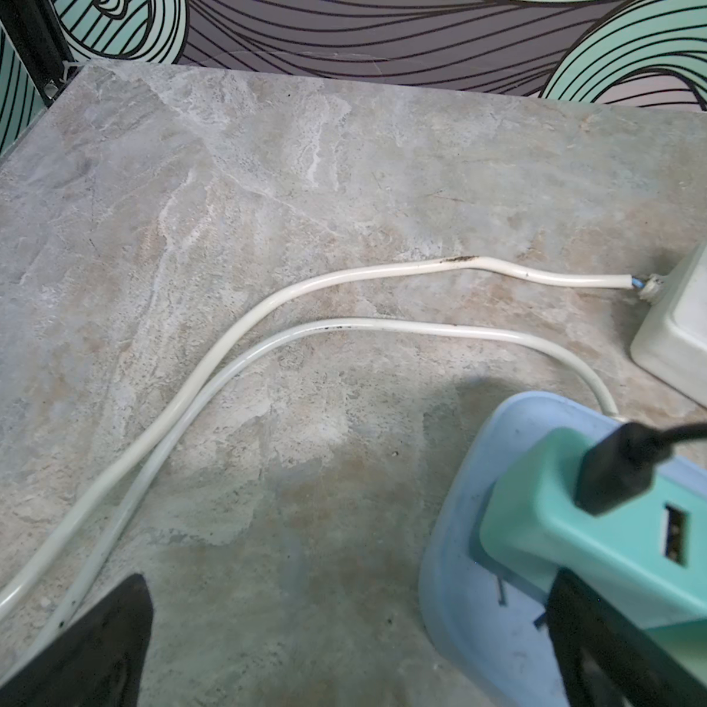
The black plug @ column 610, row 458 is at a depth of 8cm.
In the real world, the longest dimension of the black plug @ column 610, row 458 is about 2cm.
